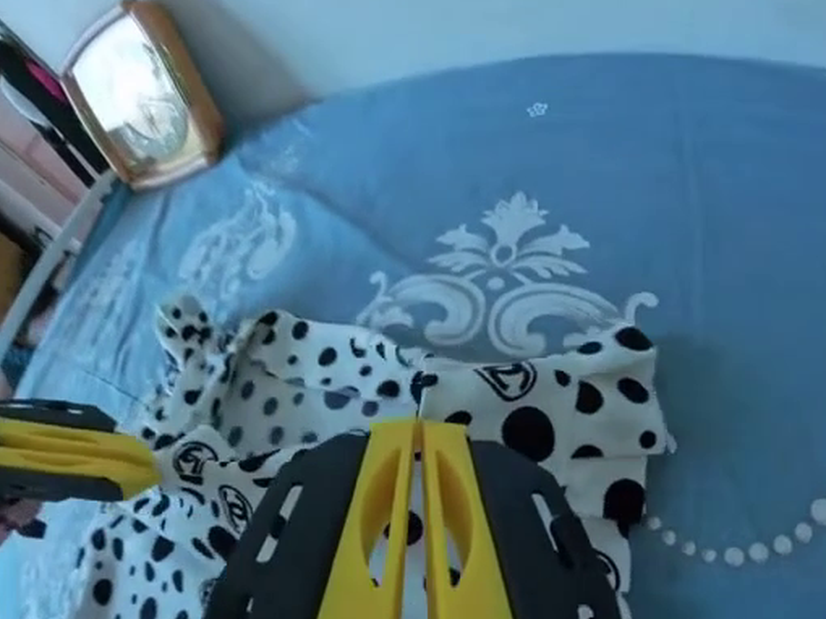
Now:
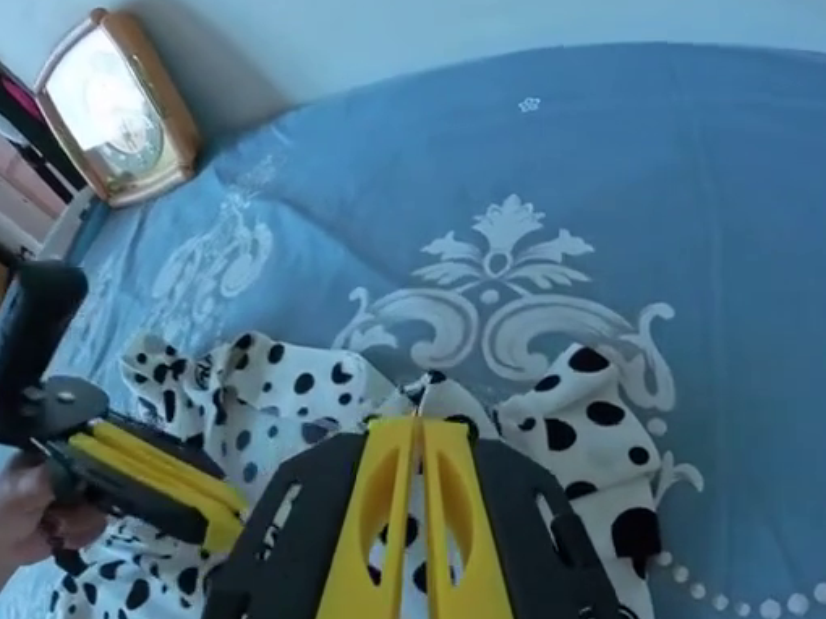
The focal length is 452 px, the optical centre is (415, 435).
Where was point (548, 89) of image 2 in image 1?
[555, 95]
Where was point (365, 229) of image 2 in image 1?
[384, 219]
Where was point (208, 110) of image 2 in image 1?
[232, 100]
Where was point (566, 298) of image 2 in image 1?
[563, 287]
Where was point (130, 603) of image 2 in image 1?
[156, 556]
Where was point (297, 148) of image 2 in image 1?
[317, 140]
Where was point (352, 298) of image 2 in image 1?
[372, 282]
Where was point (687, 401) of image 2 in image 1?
[665, 376]
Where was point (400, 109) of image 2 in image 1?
[418, 107]
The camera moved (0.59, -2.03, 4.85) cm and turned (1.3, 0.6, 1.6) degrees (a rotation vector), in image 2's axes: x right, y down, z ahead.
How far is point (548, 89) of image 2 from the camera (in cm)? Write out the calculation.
In image 1: (555, 95)
Lens distortion: too large to triangulate
Estimated depth: about 44.3 cm
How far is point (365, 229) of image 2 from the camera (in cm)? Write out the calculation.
In image 1: (384, 219)
Lens distortion: too large to triangulate
Estimated depth: about 47.7 cm
